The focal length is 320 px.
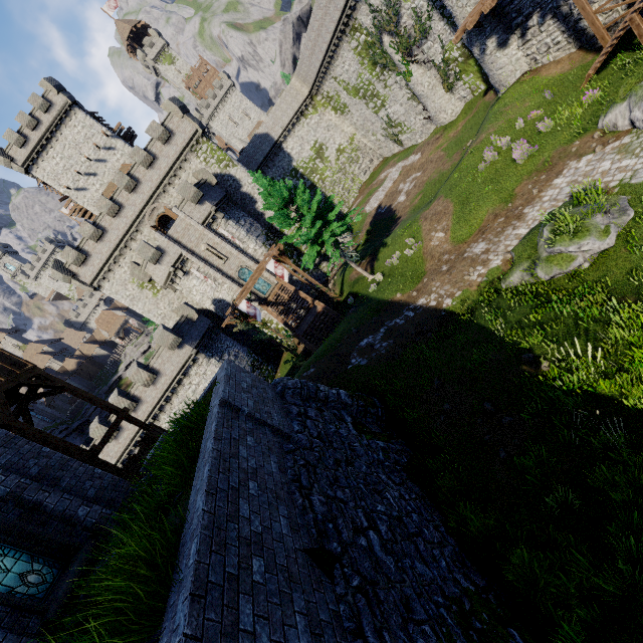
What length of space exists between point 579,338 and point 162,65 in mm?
93004

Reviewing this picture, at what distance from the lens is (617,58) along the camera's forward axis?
15688mm

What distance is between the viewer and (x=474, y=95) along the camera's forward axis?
1140 inches

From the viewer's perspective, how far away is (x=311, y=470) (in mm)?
6930

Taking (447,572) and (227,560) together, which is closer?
(227,560)

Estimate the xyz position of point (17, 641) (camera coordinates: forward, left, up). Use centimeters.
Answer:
(522, 493, -519)

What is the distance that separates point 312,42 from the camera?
34438mm

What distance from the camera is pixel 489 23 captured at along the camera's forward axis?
20391mm

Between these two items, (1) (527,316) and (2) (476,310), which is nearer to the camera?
(1) (527,316)

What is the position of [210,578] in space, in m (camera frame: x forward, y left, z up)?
(3.43, 1.18, -2.74)

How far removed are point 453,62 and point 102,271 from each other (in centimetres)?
3832

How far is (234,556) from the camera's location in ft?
12.7

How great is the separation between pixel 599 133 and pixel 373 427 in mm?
15606

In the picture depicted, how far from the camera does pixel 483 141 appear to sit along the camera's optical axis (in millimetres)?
20844

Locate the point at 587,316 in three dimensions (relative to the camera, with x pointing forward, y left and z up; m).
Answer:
(9.33, -7.71, 0.13)

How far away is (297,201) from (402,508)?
20.2 meters

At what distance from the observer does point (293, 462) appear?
22.9ft

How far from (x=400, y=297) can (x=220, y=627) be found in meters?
17.6

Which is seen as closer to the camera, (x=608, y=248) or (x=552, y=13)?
(x=608, y=248)

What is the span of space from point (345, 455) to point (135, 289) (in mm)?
33950

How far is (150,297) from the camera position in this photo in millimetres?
35031

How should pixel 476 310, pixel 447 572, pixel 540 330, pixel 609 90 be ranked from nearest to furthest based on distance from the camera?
pixel 447 572 < pixel 540 330 < pixel 476 310 < pixel 609 90

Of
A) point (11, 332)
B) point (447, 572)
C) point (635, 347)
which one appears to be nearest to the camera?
point (447, 572)
